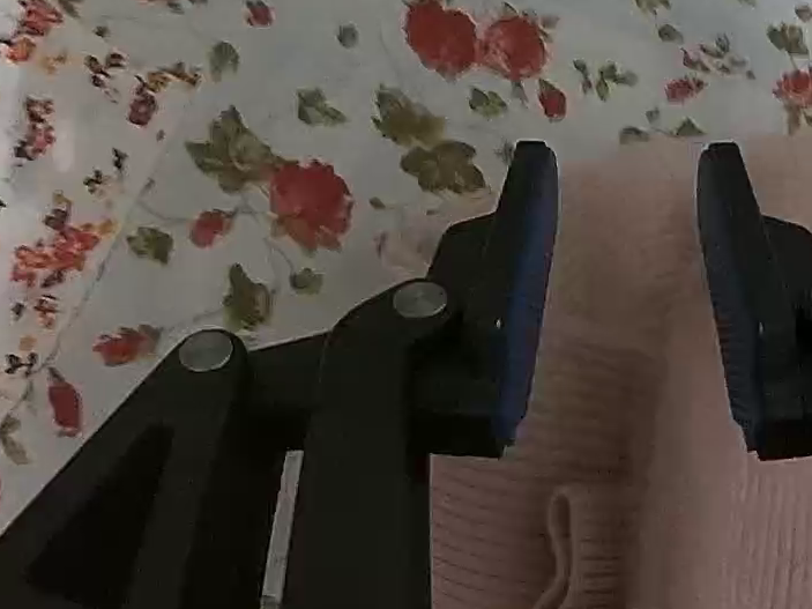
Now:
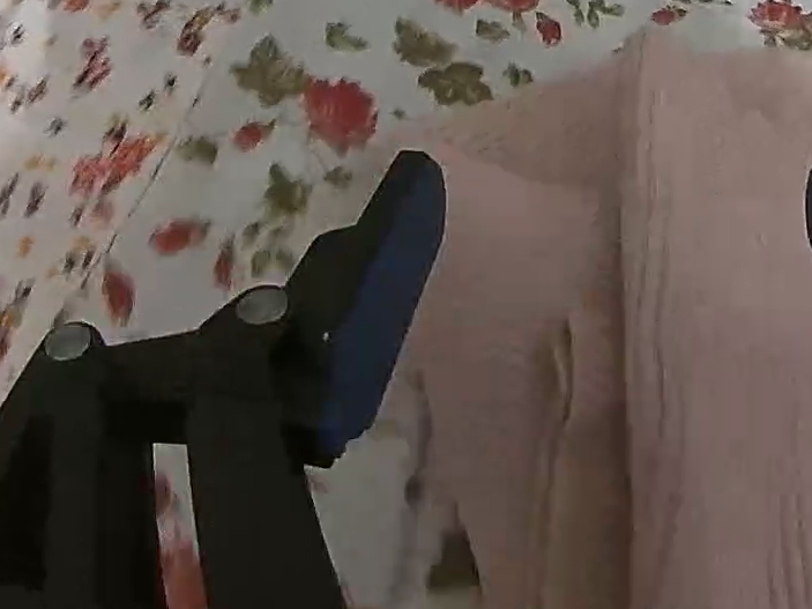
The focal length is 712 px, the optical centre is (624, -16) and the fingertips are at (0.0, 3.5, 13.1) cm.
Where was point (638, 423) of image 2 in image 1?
out of view
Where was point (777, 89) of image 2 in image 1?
[798, 181]
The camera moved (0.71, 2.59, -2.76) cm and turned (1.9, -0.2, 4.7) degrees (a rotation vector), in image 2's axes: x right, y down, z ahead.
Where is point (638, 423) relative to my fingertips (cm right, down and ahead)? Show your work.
Same point in image 1: out of view, so can't triangulate
Depth by eye ≈ 12.7 cm
Right of the camera ≈ 0.3 cm
Down from the camera ≈ 9.1 cm
Offset = (right, down, depth) − fingertips = (0.3, 9.1, 12.7) − (0.0, 3.5, 13.1) = (0.3, 5.6, -0.4) cm
Would closing now pinch that exact spot? no
